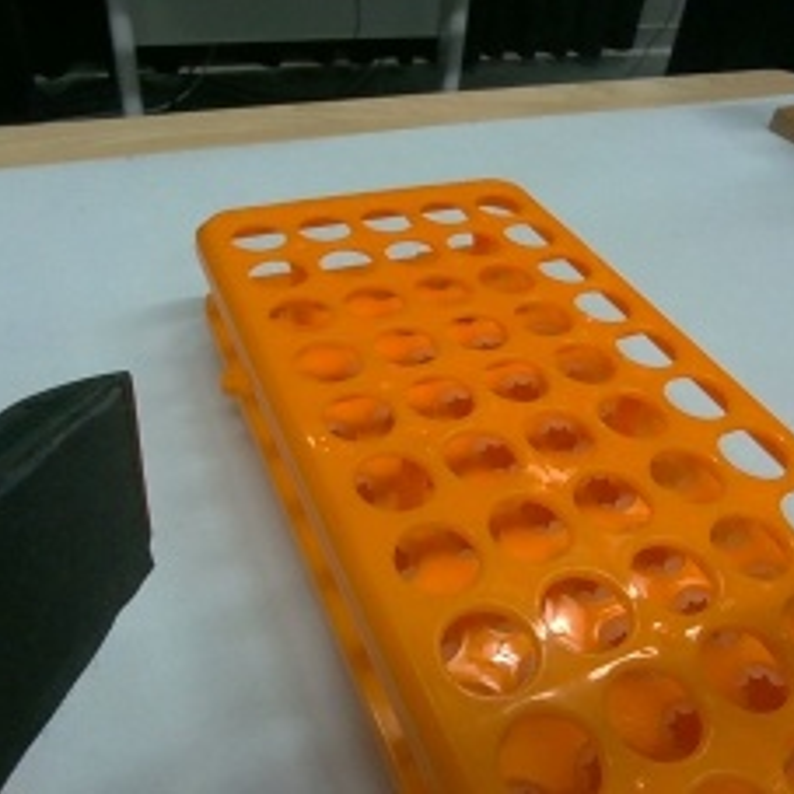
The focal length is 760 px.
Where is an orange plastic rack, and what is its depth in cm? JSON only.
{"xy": [589, 550], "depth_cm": 16.4}
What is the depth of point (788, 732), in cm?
13.8
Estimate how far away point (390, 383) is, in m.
0.198
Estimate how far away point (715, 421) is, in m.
0.201
